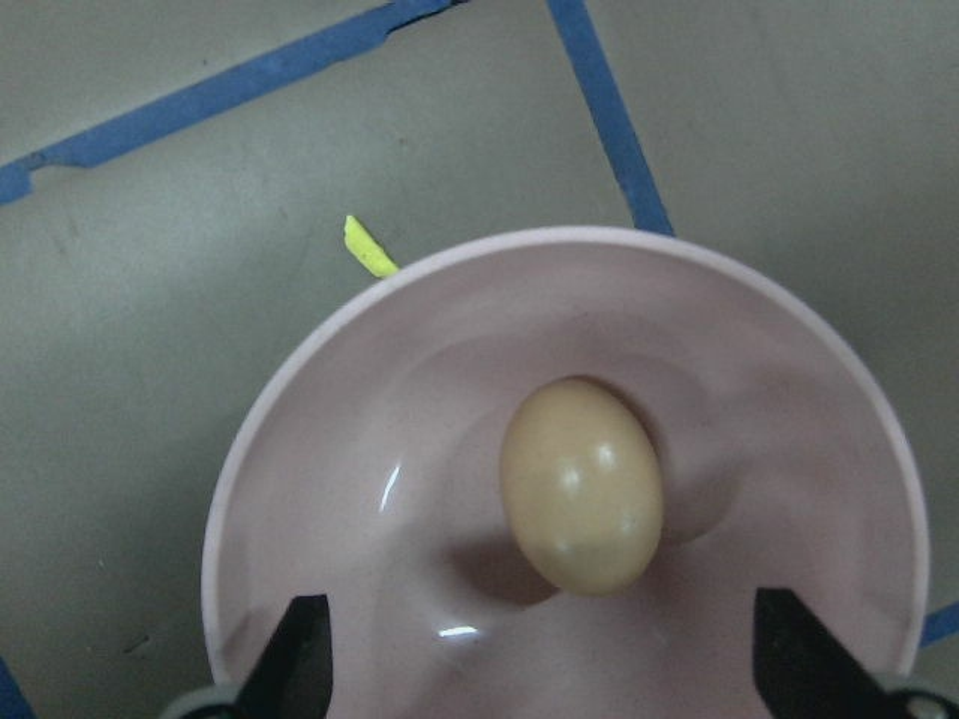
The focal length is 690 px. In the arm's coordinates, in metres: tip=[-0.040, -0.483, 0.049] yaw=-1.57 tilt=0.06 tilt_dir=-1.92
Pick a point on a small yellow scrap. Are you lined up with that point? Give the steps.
Small yellow scrap: at (364, 247)
Where the gripper would land: (526, 568)
Gap right in the image ~ -0.042 m
Gap up in the image ~ 0.085 m
Image right, in the arm's axes = (cos(yaw), sin(yaw)) = (cos(-1.57), sin(-1.57)) = (0.001, -1.000)
Image up, in the arm's axes = (-sin(yaw), cos(yaw)) = (1.000, 0.001)
Move = gap right * image right + gap up * image up = -0.042 * (0.001, -1.000) + 0.085 * (1.000, 0.001) = (0.085, 0.042) m
New position = tip + move = (-0.040, -0.483) + (0.085, 0.042) = (0.045, -0.441) m
Length of the move = sqrt(0.085**2 + 0.042**2) = 0.095 m
Lined up (within 0.02 m)? 0.095 >= 0.02, so no
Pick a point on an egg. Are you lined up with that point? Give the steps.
Egg: at (580, 483)
Where the gripper would land: (526, 568)
Gap right in the image ~ 0.014 m
Gap up in the image ~ 0.025 m
Image right, in the arm's axes = (cos(yaw), sin(yaw)) = (cos(-1.57), sin(-1.57)) = (0.001, -1.000)
Image up, in the arm's axes = (-sin(yaw), cos(yaw)) = (1.000, 0.001)
Move = gap right * image right + gap up * image up = 0.014 * (0.001, -1.000) + 0.025 * (1.000, 0.001) = (0.025, -0.014) m
New position = tip + move = (-0.040, -0.483) + (0.025, -0.014) = (-0.015, -0.497) m
Length of the move = sqrt(0.025**2 + (-0.014)**2) = 0.029 m
Lined up (within 0.02 m)? 0.029 >= 0.02, so no
